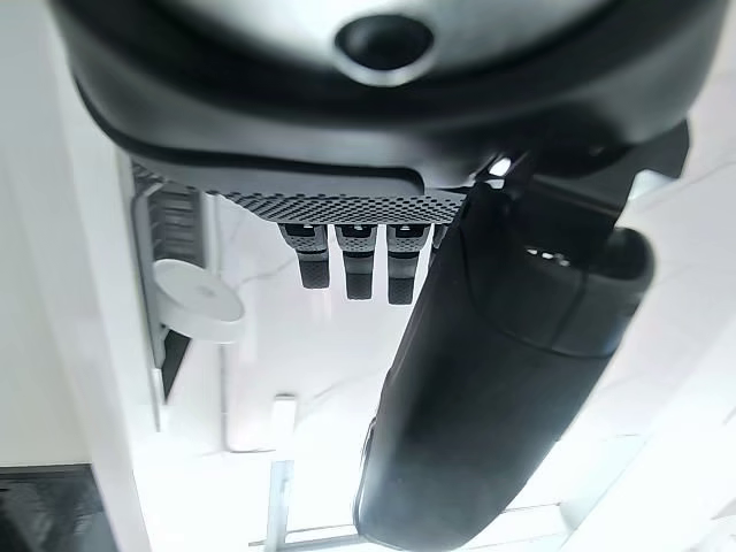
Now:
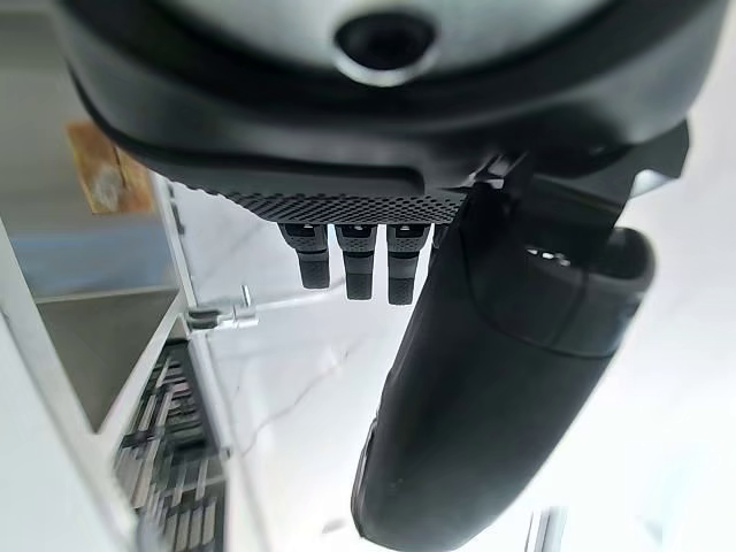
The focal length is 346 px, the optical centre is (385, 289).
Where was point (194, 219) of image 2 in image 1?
hidden
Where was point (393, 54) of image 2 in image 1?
on the gripper
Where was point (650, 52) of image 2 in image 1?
on the gripper
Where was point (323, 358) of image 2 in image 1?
hidden
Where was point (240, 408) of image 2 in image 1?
[228, 261]
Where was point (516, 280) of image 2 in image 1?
on the gripper
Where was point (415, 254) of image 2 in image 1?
on the gripper
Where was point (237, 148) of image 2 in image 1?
on the gripper
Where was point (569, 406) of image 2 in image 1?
on the gripper
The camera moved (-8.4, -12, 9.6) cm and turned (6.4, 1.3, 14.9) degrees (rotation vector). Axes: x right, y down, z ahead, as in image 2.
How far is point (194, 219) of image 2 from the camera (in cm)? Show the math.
Match in image 1: hidden, so can't triangulate
Depth ≈ 58.0 cm
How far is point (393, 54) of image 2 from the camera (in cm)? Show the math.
Match in image 1: it moves with the camera, so can't triangulate
Depth ≈ 4.7 cm
